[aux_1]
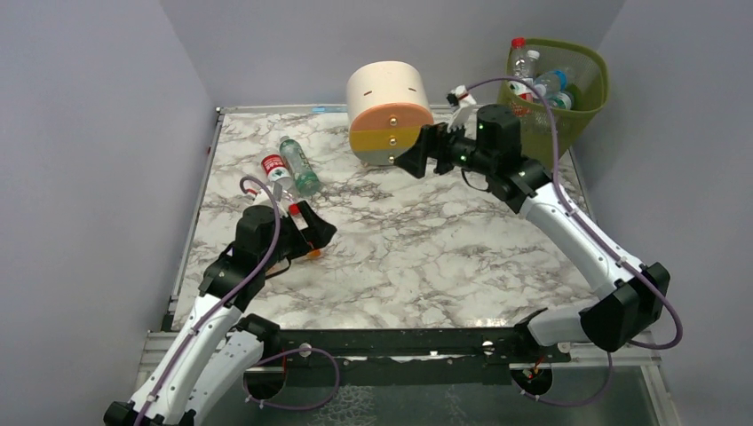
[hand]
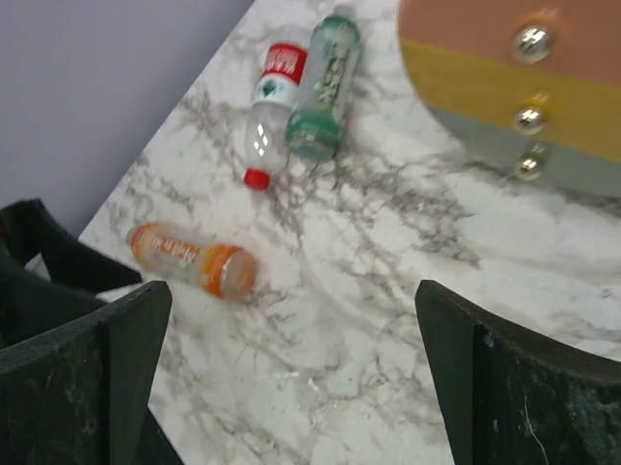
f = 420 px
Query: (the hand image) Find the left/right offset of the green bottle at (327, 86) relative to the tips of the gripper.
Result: right by 3 cm
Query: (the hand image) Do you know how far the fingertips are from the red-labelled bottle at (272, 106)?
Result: 42 cm
